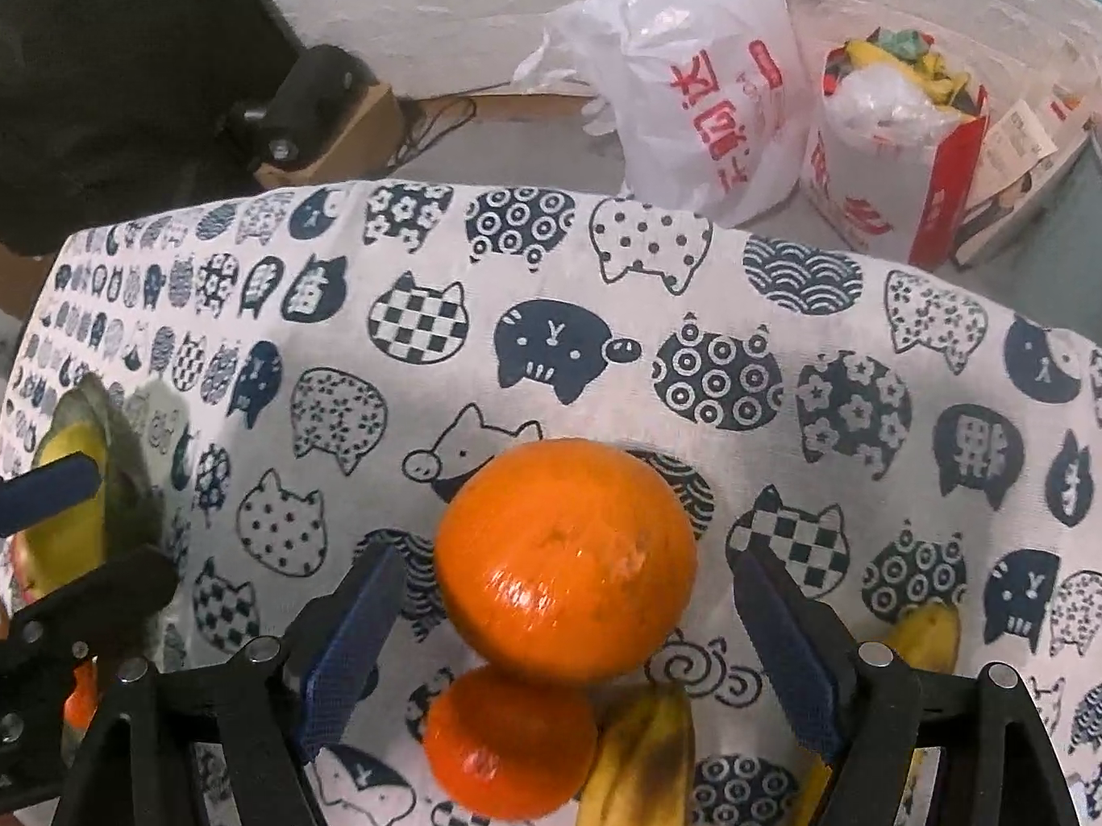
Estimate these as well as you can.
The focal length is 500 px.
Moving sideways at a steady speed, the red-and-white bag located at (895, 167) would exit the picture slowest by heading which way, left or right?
left
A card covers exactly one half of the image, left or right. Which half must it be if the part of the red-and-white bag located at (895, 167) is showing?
left
